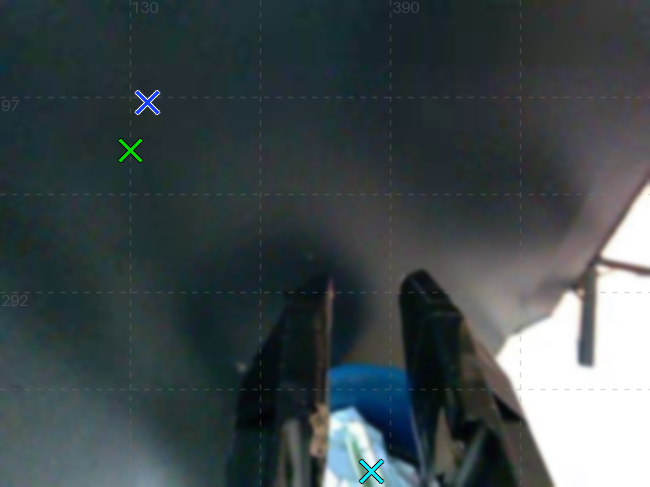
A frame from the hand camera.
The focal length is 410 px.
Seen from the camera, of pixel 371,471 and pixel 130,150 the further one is pixel 371,471.
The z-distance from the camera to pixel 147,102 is two hundred fifteen millimetres.
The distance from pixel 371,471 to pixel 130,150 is four hundred ninety millimetres.
